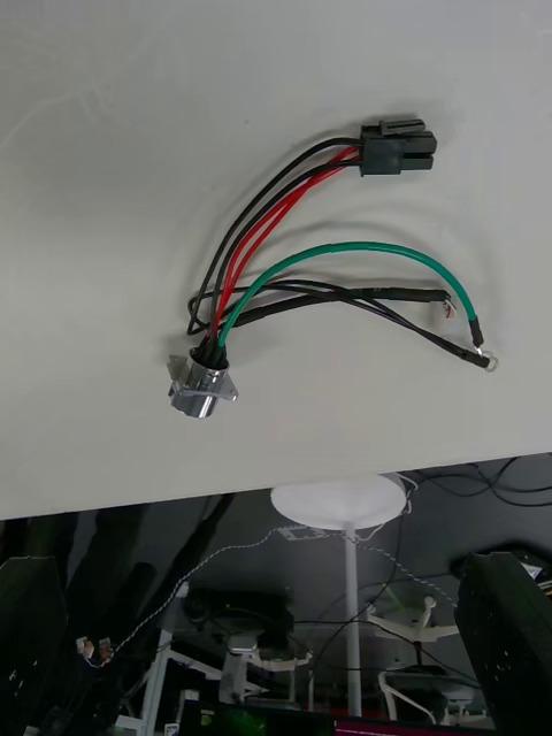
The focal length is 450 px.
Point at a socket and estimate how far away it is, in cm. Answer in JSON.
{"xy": [200, 384], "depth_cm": 22.5}
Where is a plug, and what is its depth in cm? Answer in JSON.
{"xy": [397, 148], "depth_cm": 14.4}
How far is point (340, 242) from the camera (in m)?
0.171
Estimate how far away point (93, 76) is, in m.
0.138
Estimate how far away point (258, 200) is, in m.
0.163
